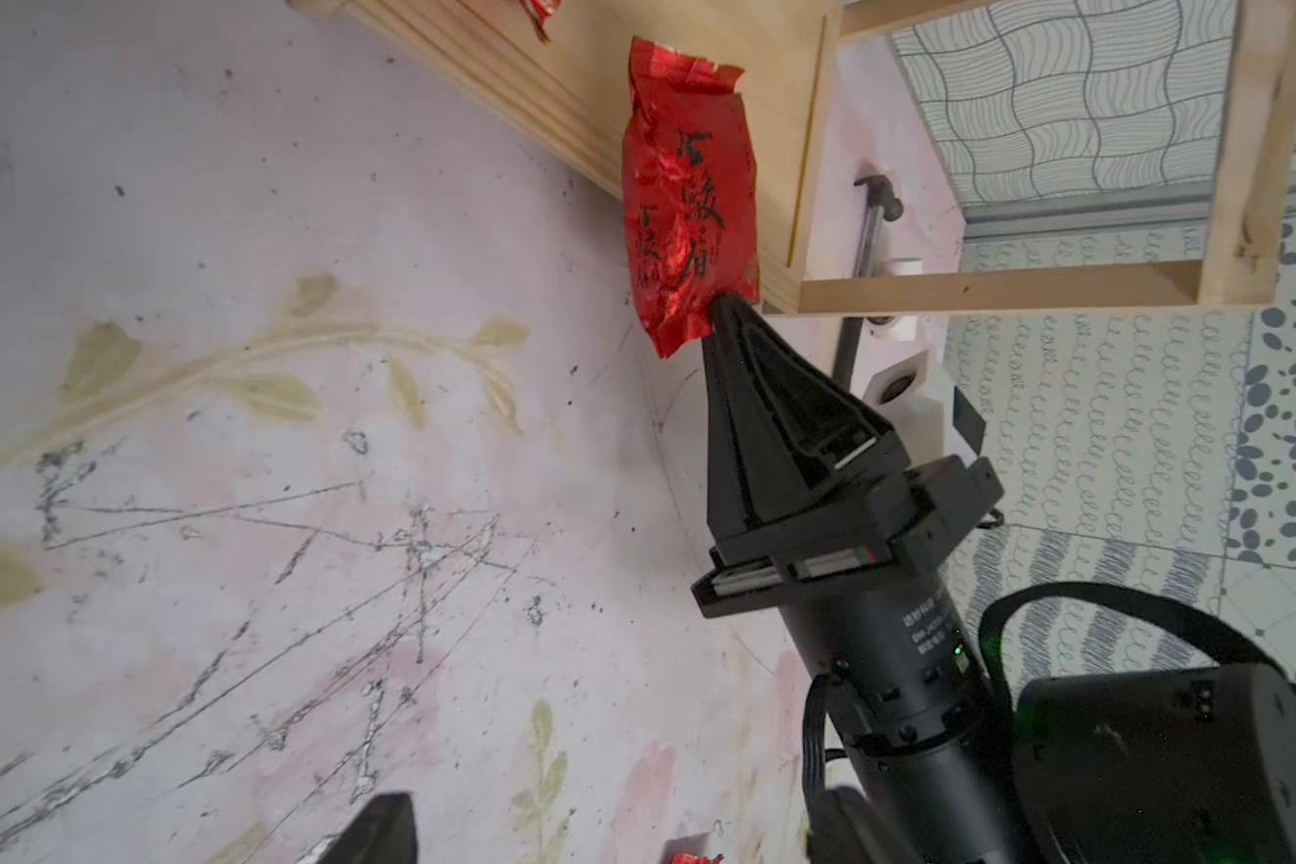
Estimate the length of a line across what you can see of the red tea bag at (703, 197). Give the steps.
Real size ≈ 4.6 cm
Endpoints: (623, 199), (754, 196)
Apparent size = √((754 − 623)² + (199 − 196)²) = 131 px
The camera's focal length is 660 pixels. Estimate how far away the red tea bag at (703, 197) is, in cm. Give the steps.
Depth = focal length × real size ÷ apparent size = 660 × 4.6 ÷ 131 = 23.2 cm
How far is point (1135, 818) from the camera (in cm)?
17.4
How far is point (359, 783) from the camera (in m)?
0.23
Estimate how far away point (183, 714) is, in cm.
18.4
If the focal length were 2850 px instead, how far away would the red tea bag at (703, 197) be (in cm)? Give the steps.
Depth = focal length × real size ÷ apparent size = 2850 × 4.6 ÷ 131 = 100.1 cm
